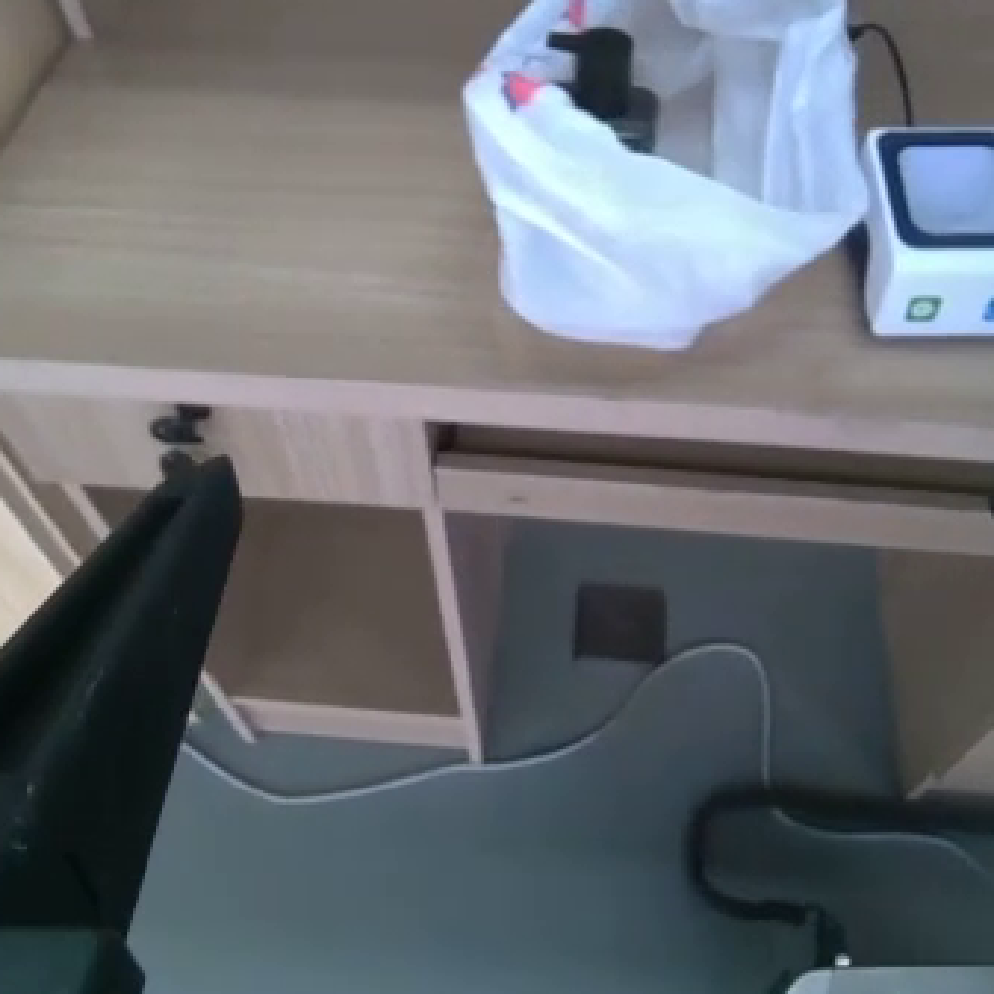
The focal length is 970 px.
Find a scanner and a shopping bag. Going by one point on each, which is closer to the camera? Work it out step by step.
Scanner: at (957, 228), depth ≈ 50.0 cm
Shopping bag: at (656, 181), depth ≈ 44.8 cm
Comparison: 44.8 < 50.0
Answer: shopping bag
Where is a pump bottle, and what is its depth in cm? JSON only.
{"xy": [609, 63], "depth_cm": 46.8}
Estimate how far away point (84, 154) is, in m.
0.61
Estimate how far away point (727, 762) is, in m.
1.07
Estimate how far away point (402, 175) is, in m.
0.60
